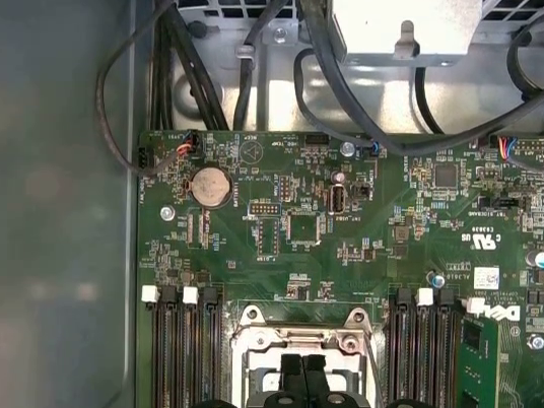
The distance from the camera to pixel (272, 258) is 0.212 meters.
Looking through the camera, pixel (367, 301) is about 0.209 meters away.
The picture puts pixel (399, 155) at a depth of 0.210 meters.
